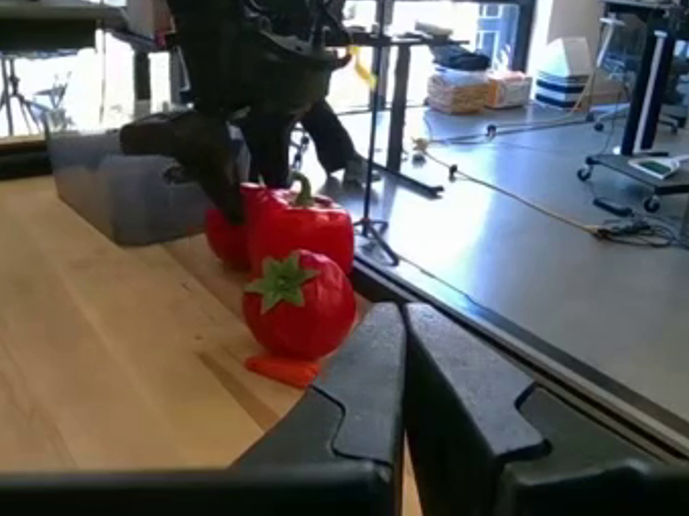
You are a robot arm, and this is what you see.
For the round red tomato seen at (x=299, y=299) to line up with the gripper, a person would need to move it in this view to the right.
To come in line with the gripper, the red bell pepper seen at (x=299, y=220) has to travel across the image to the right.
